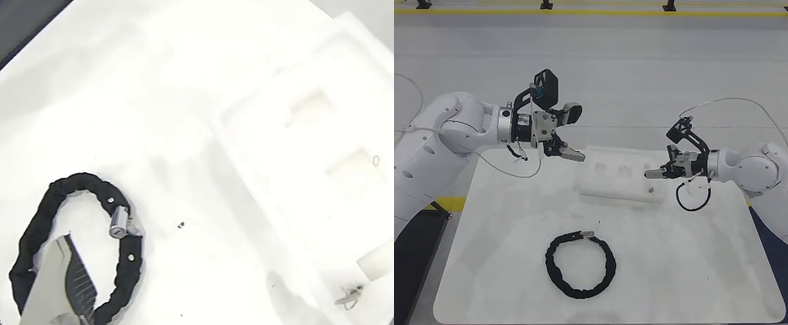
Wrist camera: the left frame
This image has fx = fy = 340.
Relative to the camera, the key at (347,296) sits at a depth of 27cm.
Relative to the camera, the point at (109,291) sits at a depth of 42cm.
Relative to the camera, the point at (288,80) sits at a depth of 38cm.
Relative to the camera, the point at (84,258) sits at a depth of 45cm.
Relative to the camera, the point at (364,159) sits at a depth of 31cm.
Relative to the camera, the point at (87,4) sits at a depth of 64cm.
